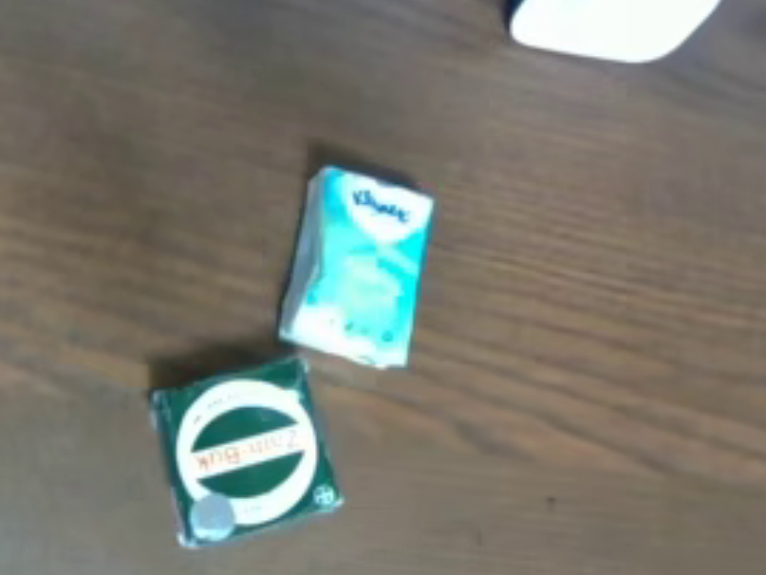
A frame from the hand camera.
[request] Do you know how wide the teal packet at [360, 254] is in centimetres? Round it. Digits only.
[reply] 5
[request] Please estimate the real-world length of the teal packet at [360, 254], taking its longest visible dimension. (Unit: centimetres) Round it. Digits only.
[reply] 8
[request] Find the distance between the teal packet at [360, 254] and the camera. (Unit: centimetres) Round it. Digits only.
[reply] 38
